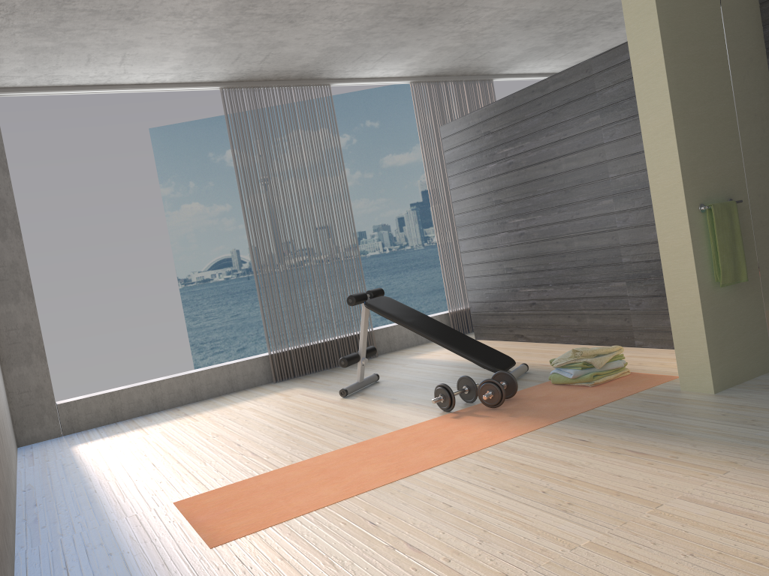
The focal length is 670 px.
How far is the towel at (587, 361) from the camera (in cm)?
423.6
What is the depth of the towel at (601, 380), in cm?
419.9
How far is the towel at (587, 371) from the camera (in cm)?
421.8
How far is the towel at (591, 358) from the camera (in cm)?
420.7
